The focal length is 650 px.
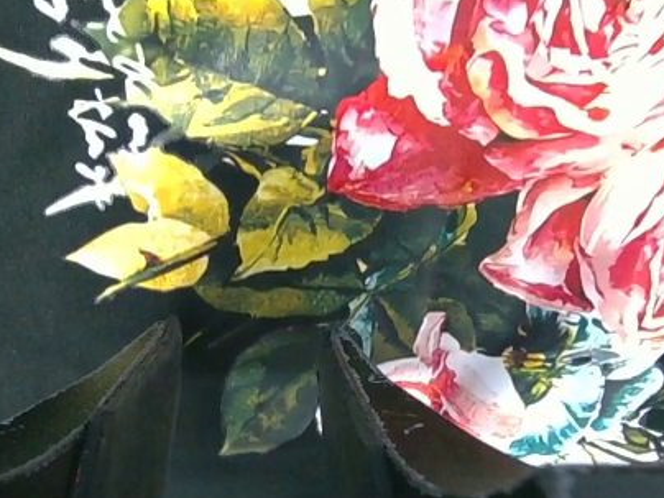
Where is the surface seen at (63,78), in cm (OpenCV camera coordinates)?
(-5.2, -3.3, 12.2)

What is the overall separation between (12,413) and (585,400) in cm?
14.7

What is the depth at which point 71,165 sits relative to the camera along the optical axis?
0.425ft

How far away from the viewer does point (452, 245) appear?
5.91 inches

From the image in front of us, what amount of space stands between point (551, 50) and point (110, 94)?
8.8cm

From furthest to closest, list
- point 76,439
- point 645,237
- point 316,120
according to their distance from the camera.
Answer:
point 645,237 > point 316,120 > point 76,439

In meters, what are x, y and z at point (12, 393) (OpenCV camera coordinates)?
(-0.079, 0.036, 0.152)

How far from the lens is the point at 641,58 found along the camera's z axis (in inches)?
5.35

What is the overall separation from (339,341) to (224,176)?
4.2 cm

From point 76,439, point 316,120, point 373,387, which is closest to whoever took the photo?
point 76,439

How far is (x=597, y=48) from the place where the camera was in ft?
0.44

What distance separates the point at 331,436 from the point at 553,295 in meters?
0.07

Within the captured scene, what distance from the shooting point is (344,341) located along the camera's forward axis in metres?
0.13

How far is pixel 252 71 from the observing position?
12.7cm

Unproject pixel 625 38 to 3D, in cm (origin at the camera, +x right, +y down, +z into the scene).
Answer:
(5.8, -4.2, 13.4)

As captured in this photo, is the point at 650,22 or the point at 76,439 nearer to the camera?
the point at 76,439

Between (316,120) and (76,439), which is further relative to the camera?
(316,120)

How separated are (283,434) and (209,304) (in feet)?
0.14

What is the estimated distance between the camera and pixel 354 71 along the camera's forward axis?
0.13 metres

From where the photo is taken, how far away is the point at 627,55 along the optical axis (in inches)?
5.32

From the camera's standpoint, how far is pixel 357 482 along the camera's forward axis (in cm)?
8.1

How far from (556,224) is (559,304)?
2.1 cm

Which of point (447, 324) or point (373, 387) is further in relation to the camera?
point (447, 324)
